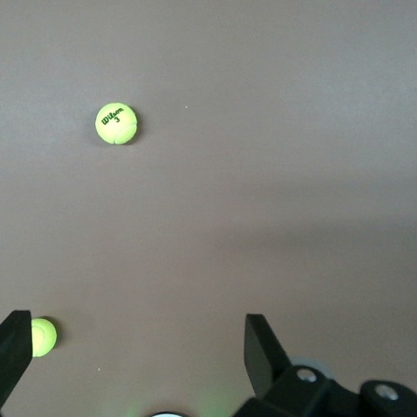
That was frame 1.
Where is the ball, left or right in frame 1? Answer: left
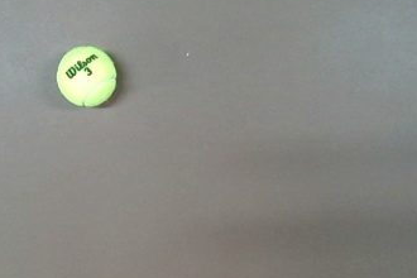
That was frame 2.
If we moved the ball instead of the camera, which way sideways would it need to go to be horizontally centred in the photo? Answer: right
